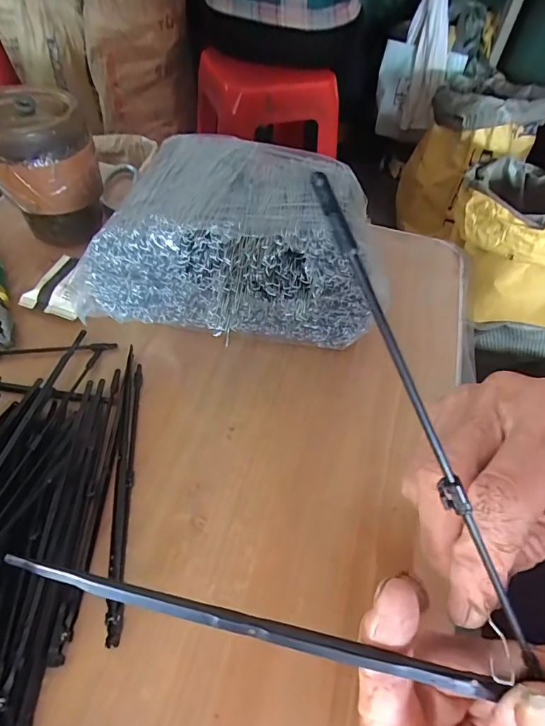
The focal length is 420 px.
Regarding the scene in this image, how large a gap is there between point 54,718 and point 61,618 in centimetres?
4.0

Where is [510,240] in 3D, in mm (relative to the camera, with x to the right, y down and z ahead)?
(470, -243, 821)

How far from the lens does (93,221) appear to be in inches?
15.46

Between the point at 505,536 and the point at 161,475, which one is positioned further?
the point at 161,475

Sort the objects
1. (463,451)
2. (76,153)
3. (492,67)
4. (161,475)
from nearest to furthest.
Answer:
1. (463,451)
2. (161,475)
3. (76,153)
4. (492,67)

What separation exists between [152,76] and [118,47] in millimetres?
111

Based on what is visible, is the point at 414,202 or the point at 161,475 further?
the point at 414,202

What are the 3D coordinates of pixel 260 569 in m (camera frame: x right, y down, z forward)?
(-0.007, 0.119, 0.240)

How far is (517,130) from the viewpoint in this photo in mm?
1109

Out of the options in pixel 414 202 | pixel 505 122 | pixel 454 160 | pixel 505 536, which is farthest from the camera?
pixel 414 202

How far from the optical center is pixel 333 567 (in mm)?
244

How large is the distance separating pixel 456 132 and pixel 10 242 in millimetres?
1092

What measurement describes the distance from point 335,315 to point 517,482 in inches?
7.53

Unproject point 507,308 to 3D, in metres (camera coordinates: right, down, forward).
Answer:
(0.515, -0.119, 0.912)

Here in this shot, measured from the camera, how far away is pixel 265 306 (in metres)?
0.31

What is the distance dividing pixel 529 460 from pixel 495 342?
56.0cm

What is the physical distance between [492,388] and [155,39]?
137.9 cm

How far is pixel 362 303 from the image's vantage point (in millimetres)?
300

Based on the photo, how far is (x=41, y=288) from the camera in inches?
13.57

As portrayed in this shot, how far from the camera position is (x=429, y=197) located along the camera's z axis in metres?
1.23

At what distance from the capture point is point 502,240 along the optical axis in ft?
2.73

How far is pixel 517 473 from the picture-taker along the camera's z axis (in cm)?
13.7
